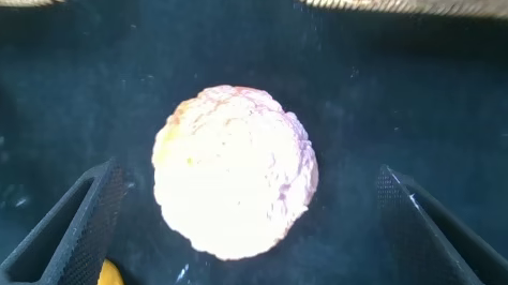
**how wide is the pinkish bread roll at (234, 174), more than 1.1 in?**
Yes.

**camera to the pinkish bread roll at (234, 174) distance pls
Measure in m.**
0.130 m.

